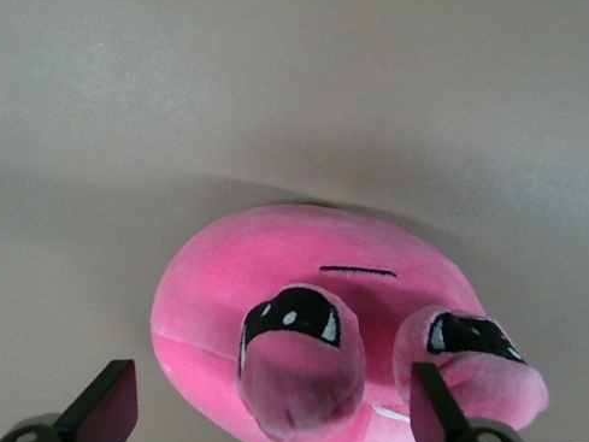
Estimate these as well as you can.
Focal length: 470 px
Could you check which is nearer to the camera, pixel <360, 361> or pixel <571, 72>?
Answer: pixel <360, 361>
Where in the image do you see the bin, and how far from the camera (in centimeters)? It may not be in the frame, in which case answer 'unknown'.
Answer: unknown
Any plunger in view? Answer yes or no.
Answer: no
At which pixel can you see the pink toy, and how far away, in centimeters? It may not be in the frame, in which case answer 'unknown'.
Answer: <335, 334>, 16.0 centimeters
